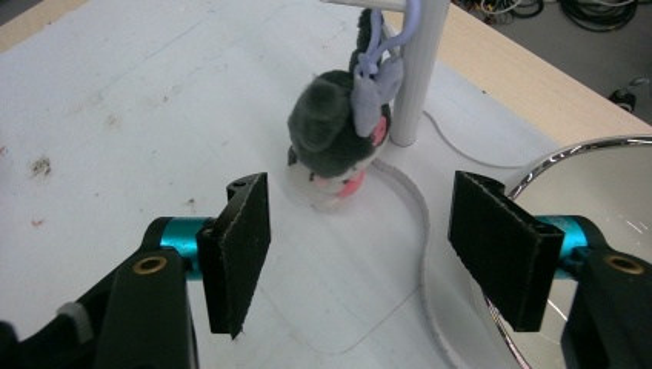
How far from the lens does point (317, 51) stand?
31.5cm

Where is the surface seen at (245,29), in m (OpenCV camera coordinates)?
(-0.081, -0.157, 0.338)

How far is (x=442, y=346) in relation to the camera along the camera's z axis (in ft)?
0.676

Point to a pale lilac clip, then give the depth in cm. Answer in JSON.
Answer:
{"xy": [383, 46], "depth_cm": 17.1}

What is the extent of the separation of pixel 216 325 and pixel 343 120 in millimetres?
126

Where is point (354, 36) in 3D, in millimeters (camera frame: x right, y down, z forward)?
(27, -140, 315)

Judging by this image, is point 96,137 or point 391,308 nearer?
point 391,308

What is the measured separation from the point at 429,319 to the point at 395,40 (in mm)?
169

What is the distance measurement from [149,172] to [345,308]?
0.198 metres

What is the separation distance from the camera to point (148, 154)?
0.293 meters

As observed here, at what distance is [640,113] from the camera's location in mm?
933

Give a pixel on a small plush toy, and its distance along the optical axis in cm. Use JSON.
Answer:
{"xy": [339, 149], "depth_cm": 18.3}

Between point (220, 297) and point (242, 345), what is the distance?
178 mm

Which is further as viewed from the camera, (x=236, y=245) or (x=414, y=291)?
(x=414, y=291)

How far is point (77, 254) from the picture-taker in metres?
0.264

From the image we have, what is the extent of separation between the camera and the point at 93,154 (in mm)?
301

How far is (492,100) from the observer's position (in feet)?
0.901

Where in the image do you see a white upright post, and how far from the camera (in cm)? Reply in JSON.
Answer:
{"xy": [419, 69], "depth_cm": 19.4}

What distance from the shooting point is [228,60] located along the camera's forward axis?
1.064 feet

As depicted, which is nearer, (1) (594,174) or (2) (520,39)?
(1) (594,174)
